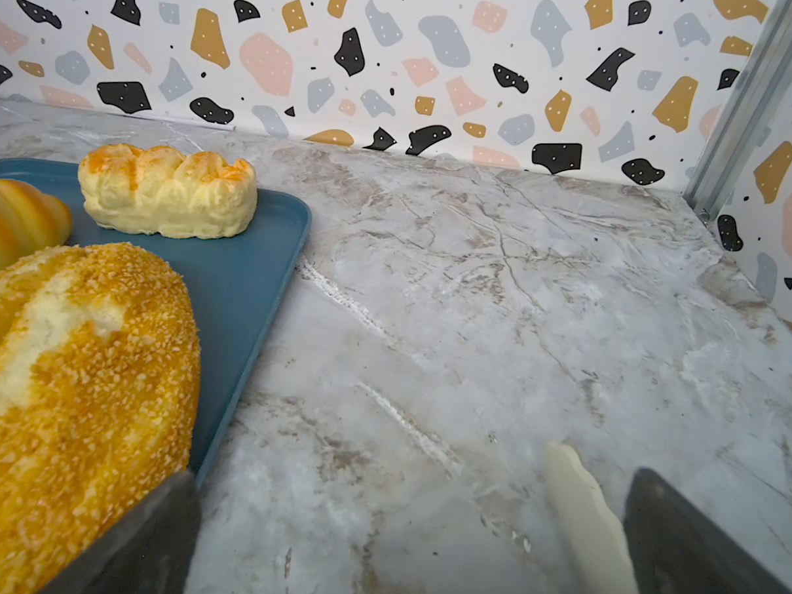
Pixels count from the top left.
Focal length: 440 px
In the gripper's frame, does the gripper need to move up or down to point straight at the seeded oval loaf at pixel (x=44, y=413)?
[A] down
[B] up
A
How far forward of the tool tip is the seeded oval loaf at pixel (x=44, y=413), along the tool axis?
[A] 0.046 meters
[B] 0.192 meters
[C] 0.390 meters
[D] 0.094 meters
A
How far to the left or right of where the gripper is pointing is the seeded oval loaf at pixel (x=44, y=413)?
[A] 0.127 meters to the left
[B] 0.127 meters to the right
A
